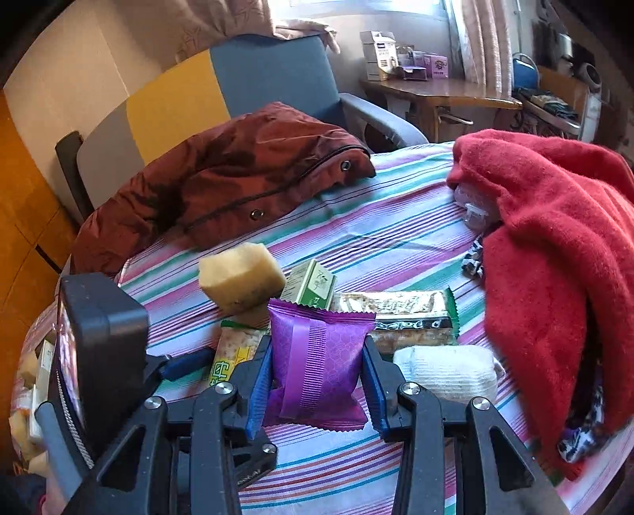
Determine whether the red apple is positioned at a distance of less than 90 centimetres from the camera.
The camera can't see the red apple from here.
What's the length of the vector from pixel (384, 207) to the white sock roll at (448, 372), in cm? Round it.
The distance separating pixel (384, 207) and the white sock roll at (448, 372) is roughly 20 centimetres.
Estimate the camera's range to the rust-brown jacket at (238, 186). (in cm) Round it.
The camera is separated from the rust-brown jacket at (238, 186) by 28 centimetres.
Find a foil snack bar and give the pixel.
(396, 317)
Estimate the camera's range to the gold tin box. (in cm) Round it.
I can't find the gold tin box in this picture.
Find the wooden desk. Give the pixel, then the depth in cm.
(440, 95), 48 centimetres
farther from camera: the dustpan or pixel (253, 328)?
I can't spot any dustpan.
